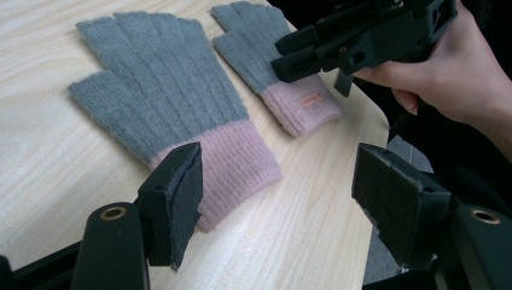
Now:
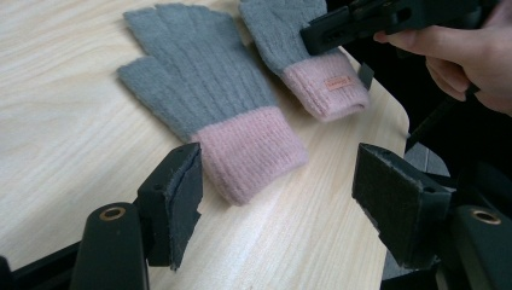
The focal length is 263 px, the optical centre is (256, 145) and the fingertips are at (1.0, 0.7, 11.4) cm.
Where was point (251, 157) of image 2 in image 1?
[219, 179]
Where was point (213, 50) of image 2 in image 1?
[179, 61]
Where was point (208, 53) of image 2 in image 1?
[173, 65]
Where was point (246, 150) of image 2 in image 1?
[213, 171]
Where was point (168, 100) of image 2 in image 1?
[126, 120]
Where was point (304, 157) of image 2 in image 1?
[277, 174]
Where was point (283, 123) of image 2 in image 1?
[254, 138]
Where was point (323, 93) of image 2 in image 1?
[297, 114]
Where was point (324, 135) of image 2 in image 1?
[299, 149]
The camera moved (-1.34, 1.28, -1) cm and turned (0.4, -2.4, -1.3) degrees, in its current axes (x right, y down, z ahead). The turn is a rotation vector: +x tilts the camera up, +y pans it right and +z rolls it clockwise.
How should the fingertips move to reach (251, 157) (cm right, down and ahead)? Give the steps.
Same point in image 1: (219, 179)
Lens distortion: small
Without the rotation = (219, 179) rotated by (-0.4, 2.4, 1.3) degrees = (229, 180)
Shift in y = 180 - 157 = 23 px
Pixels from centre = 180 - 145 = 35 px
Depth = (focal length · move down - pixels from centre · move ahead) / shift = (263 · 1.28 - 35 · (-1)) / 23 = (336.64 - (-35)) / 23 = 371.64 / 23 = 16.2 cm
Right of the camera = (x - centre x) · depth / focal length = (251 - 256) · 16.2 / 263 = -0.3 cm
Down from the camera = (y - centre y) · depth / focal length = (157 - 145) · 16.2 / 263 = 0.7 cm
Offset = (right, down, depth) - fingertips = (-0.3, 0.7, 16.2) - (1.0, 0.7, 11.4) = (-1.3, 0.0, 4.8) cm
If I closed now, would that point be between the fingertips? no
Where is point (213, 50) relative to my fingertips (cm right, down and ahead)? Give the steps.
Same point in image 1: (179, 61)
Lens distortion: small
Without the rotation = (179, 61) rotated by (-0.4, 2.4, 1.3) degrees = (193, 62)
Shift in x = 193 - 213 = -20 px
Pixels from centre = 193 - 256 = -63 px
Depth = (focal length · move right - pixels from centre · move ahead) / shift = (263 · (-1.34) - (-63) · (-1)) / (-20) = (-352.42 - 63) / (-20) = -415.42 / (-20) = 20.8 cm
Right of the camera = (x - centre x) · depth / focal length = (213 - 256) · 20.8 / 263 = -3.4 cm
Down from the camera = (y - centre y) · depth / focal length = (50 - 145) · 20.8 / 263 = -7.5 cm
Offset = (right, down, depth) - fingertips = (-3.4, -7.5, 20.8) - (1.0, 0.7, 11.4) = (-4.4, -8.2, 9.4) cm
If I closed now, would that point be between the fingertips? no
